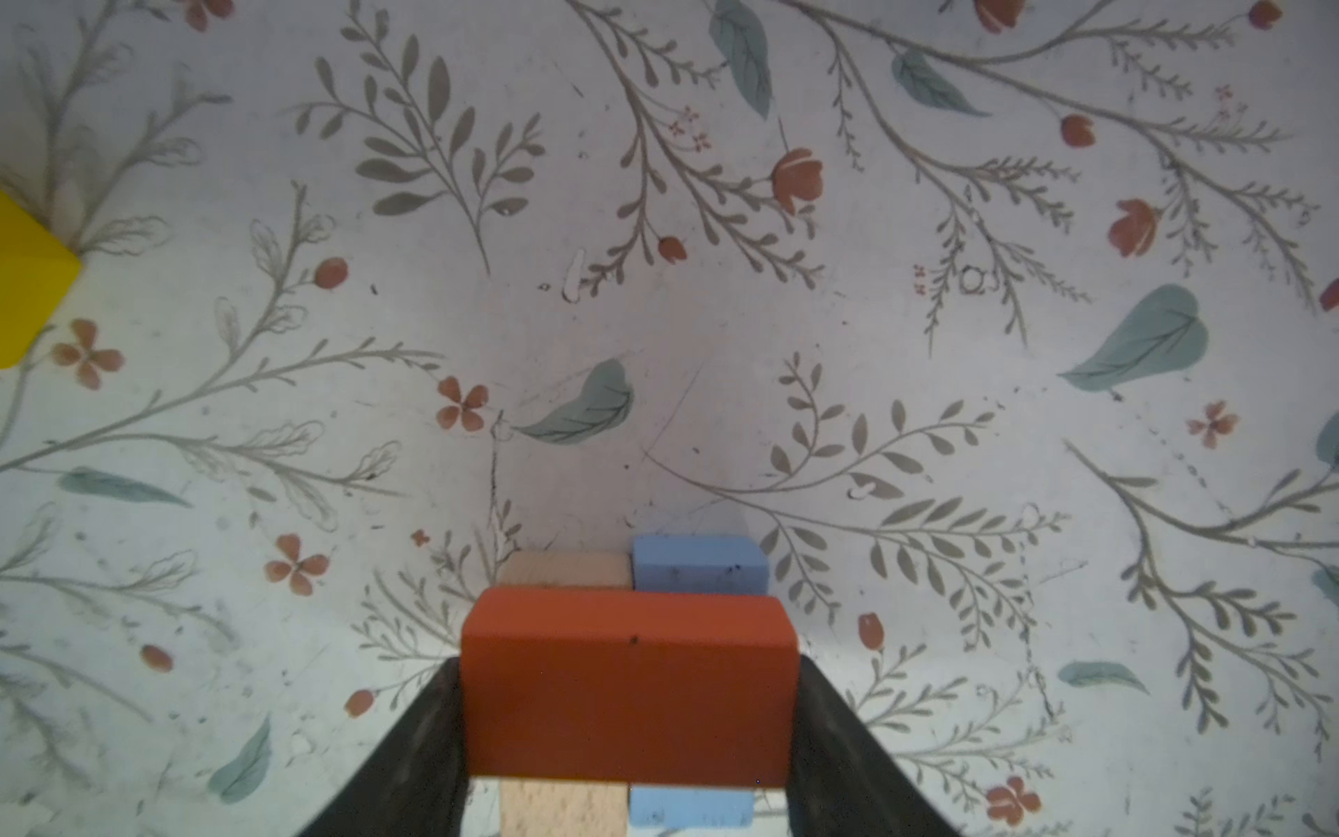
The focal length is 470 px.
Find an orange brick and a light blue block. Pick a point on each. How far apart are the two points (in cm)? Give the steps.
Orange brick: at (616, 684), depth ≈ 8.4 cm
Light blue block: at (676, 562), depth ≈ 10.0 cm
Difference across the image ≈ 2.0 cm
Depth difference = 10.0 − 8.4 = 1.6 cm
Distance = √(difference across the image² + depth difference²) = √(2.0² + 1.6²) = 2.6 cm
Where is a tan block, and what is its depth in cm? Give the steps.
Position in the image: (546, 809)
Opposite edges: (500, 808), (627, 808)
Apparent size = 627 − 500 = 127 px
Real size ≈ 2.9 cm
Distance from the camera = focal length × real size / apparent size = 470 × 2.9 / 127 = 10.7 cm
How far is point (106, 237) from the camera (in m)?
0.10
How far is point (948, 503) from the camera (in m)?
0.11
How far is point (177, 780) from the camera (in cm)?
12.0
